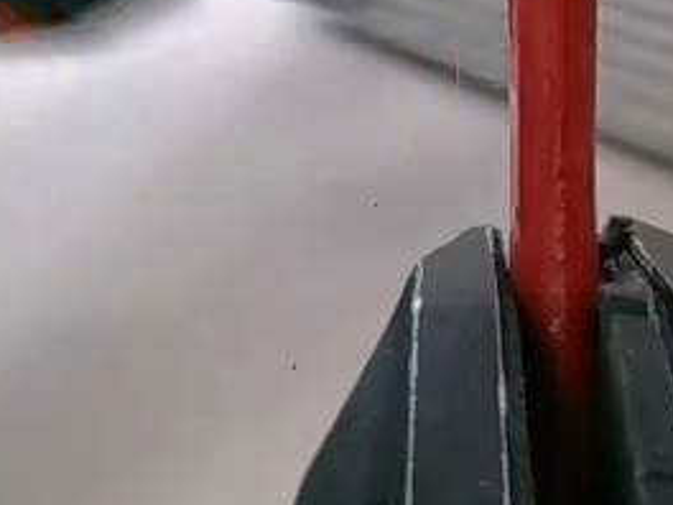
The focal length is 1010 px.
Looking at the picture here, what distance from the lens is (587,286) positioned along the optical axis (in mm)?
77

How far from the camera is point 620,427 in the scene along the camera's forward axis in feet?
0.221

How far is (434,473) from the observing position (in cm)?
6.4

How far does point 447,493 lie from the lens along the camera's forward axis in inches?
2.48

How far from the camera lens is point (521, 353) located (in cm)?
7.8

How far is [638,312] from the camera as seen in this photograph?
2.96 inches

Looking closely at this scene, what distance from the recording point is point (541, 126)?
3.01 inches

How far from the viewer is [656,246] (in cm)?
8.3
